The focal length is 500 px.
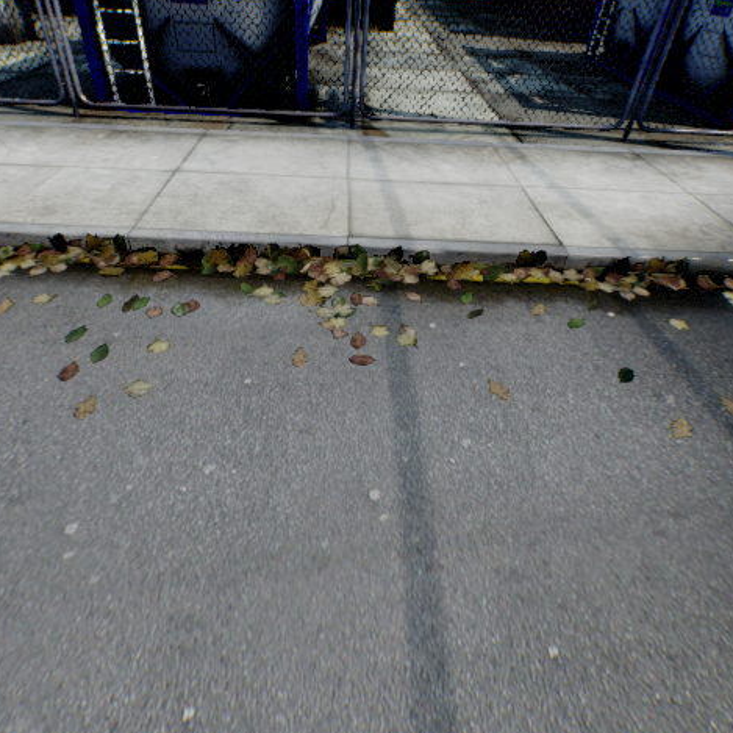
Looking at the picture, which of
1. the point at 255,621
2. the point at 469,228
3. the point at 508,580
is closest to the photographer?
the point at 255,621

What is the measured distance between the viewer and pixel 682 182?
5745mm

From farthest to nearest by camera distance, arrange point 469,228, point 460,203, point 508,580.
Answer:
point 460,203, point 469,228, point 508,580

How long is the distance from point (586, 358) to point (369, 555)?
2129mm

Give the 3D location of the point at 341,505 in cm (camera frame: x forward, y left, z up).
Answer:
(257, 13, -68)

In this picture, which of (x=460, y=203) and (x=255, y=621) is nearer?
(x=255, y=621)

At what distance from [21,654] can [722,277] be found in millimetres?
5454

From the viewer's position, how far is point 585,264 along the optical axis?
4366 millimetres

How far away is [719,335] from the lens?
3.89 meters

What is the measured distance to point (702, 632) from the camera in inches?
90.0

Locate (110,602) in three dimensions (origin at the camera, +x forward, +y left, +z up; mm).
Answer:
(2149, 1080, -976)

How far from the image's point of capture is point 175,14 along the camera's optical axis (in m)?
5.59

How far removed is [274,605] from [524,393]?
1.95m

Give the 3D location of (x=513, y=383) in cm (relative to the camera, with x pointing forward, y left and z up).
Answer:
(333, -94, -9)

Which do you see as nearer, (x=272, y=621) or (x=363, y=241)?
(x=272, y=621)

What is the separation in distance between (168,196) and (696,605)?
4.88 metres

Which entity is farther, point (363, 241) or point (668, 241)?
point (668, 241)

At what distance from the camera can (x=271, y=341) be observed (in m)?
3.46

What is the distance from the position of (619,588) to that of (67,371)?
3.22m

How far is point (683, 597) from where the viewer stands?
2.39 meters

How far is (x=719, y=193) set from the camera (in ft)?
18.2

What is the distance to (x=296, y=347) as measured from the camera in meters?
3.43

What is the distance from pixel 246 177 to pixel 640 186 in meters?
4.35
